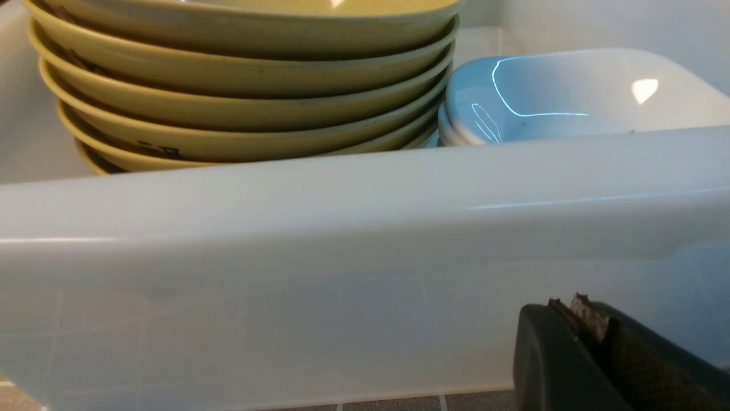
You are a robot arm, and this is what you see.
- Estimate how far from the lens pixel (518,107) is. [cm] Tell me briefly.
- Measured from the camera, pixel (518,107) is 25.0 centimetres away.
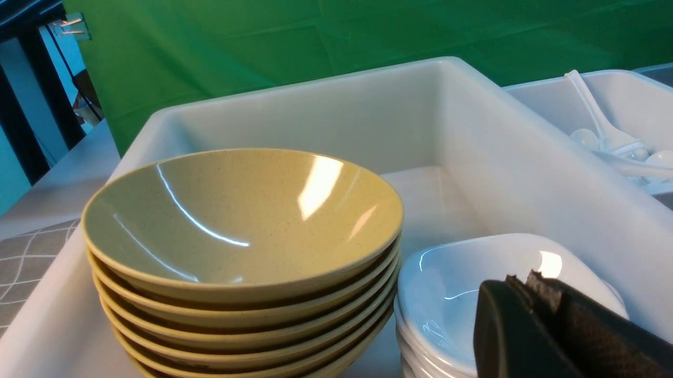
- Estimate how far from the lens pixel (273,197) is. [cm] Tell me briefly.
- Measured from the camera, pixel (273,197) is 41.9 centimetres away.
